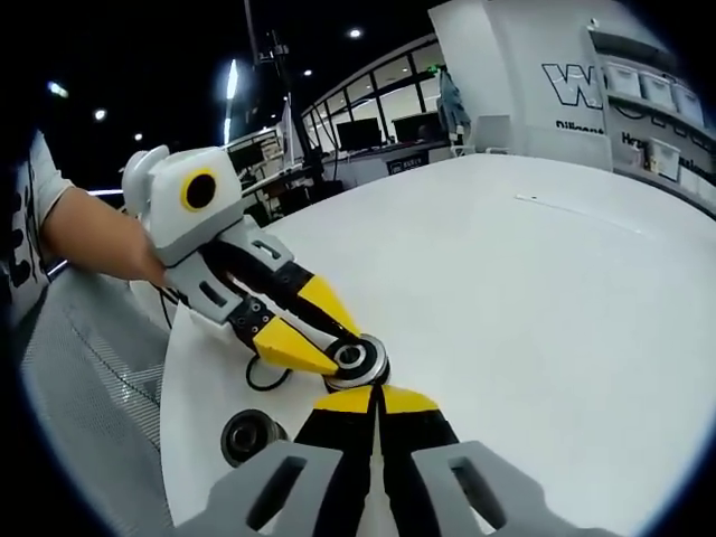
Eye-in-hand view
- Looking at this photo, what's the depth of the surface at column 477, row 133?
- ~74.1 inches.
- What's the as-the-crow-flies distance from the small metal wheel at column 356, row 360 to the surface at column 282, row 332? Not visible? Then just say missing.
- ~1.8 inches.
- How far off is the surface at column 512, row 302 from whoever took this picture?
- ~6.3 inches.
